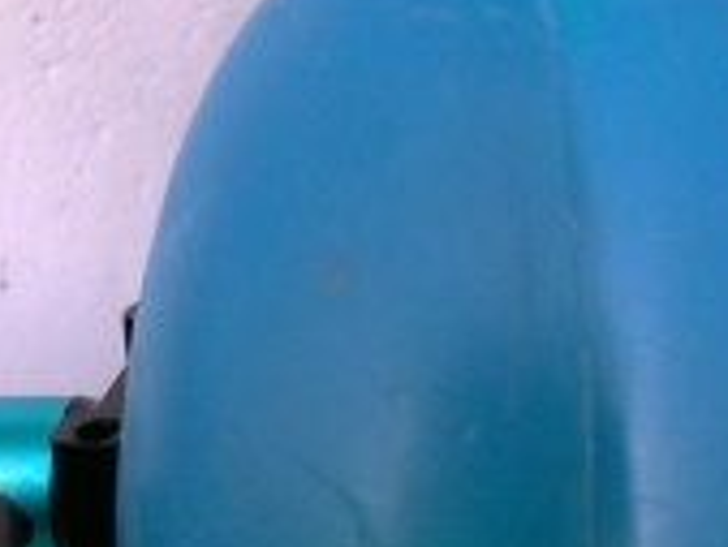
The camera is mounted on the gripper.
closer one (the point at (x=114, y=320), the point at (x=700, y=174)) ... the point at (x=700, y=174)
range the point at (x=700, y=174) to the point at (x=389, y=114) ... 2.4 centimeters
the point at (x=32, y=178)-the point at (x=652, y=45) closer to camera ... the point at (x=652, y=45)
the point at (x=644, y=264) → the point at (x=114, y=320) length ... 24.8 centimeters
